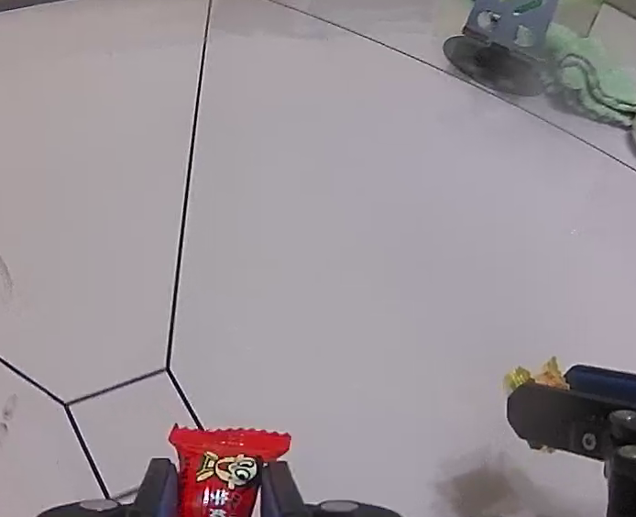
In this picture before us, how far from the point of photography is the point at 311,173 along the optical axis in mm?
385

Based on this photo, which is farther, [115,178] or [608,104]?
[608,104]

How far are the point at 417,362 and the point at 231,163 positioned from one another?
0.15m

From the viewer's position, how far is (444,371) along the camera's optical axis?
30.8 centimetres

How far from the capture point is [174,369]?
27.5 cm

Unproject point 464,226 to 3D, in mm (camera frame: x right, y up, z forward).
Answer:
(84, 19, 385)

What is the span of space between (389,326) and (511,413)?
4.25 inches

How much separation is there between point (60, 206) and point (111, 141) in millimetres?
60

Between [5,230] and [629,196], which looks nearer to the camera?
[5,230]

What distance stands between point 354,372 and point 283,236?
0.278 feet

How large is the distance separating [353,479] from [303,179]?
0.589 ft

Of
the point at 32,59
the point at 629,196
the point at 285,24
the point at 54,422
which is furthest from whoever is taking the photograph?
the point at 285,24

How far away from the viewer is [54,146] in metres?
0.36

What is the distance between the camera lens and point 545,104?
51.9cm

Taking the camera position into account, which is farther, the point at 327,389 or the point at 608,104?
the point at 608,104

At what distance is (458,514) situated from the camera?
25.8 centimetres

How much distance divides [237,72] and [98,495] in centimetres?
30.5

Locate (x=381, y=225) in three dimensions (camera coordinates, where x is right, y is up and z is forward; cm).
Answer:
(3.4, 1.8, 36.7)

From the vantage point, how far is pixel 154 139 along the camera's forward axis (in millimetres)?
378

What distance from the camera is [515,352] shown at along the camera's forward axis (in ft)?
1.07

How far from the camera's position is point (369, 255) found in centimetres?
35.0

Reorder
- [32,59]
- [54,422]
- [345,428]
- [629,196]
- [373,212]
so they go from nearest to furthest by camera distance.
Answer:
[54,422] → [345,428] → [373,212] → [32,59] → [629,196]

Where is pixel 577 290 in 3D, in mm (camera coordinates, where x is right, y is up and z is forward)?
(149, -16, 371)
